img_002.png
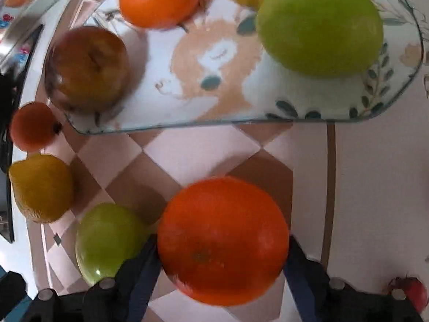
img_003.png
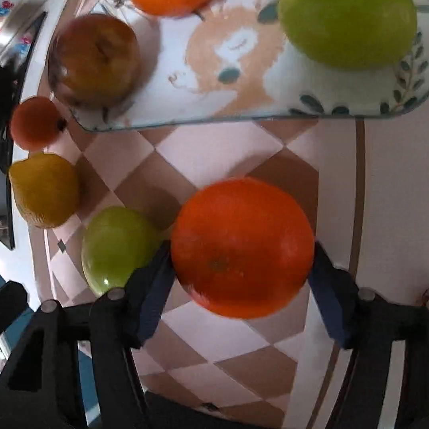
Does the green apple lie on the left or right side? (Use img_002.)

Left

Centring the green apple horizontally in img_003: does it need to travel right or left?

Right

